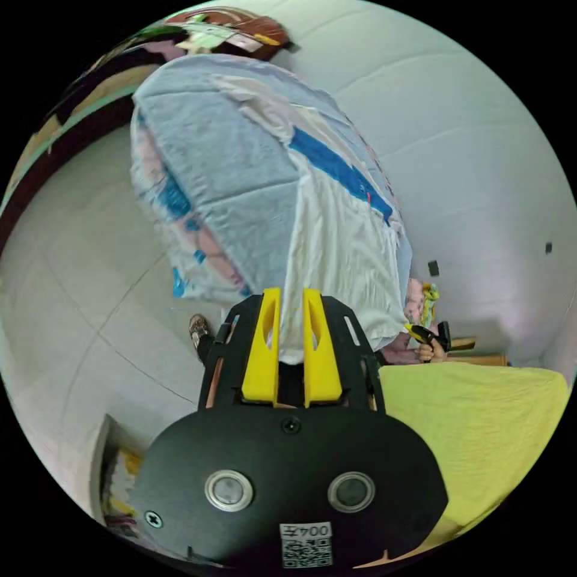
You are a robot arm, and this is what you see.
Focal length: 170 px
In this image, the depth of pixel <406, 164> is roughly 800 millimetres.
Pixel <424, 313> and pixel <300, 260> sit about 1465 millimetres from each other.
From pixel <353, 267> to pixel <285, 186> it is 285 millimetres.
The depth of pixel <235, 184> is 261 millimetres.
